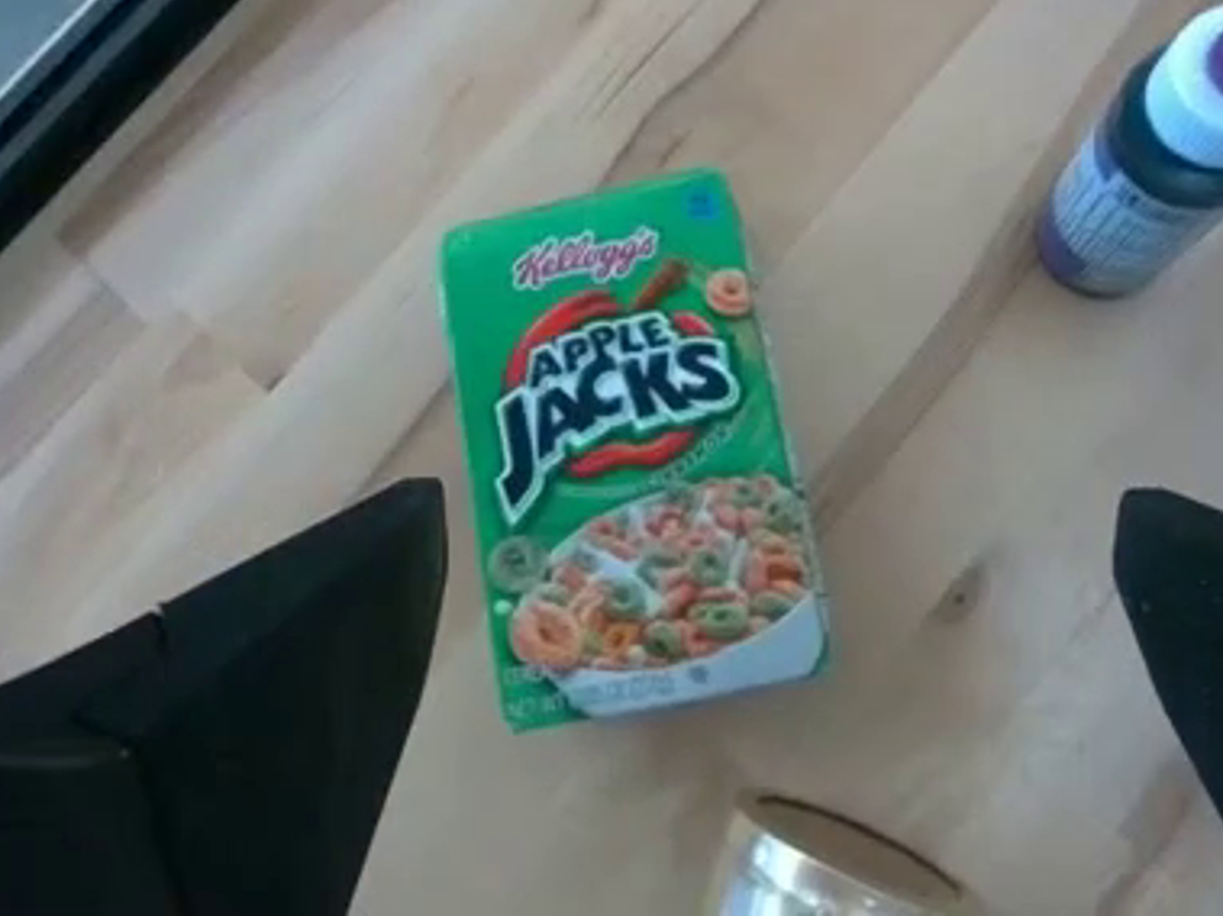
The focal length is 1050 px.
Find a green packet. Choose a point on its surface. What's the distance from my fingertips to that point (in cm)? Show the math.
Where the fingertips would meet: at (786, 527), depth ≈ 11.0 cm
Green packet: at (640, 511), depth ≈ 23.5 cm
Forward = object depth - fingertip depth = 23.5 - 11.0 = 12.5 cm
Right of the fingertips ≈ -2.1 cm
Down from the fingertips ≈ 1.8 cm
Distance = √(forward² + right² + down²) = √(12.5² + (-2.1)² + 1.8²) = 12.8 cm
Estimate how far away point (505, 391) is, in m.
0.245
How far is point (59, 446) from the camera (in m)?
0.296
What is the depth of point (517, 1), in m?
0.313
